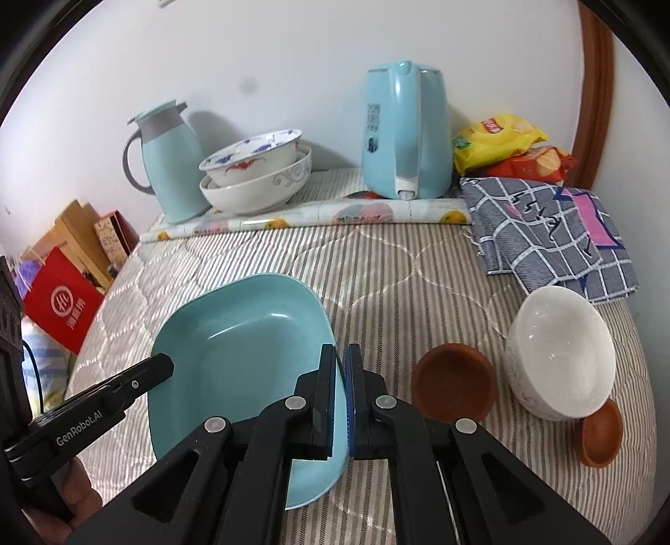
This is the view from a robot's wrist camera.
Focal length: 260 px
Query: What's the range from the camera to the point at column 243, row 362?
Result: Approx. 0.165 m
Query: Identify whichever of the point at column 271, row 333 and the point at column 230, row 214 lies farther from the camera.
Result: The point at column 230, row 214
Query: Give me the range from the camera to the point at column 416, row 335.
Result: Approx. 0.238 m
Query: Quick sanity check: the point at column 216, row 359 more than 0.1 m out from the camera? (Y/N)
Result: Y
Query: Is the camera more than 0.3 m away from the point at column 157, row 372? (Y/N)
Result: N
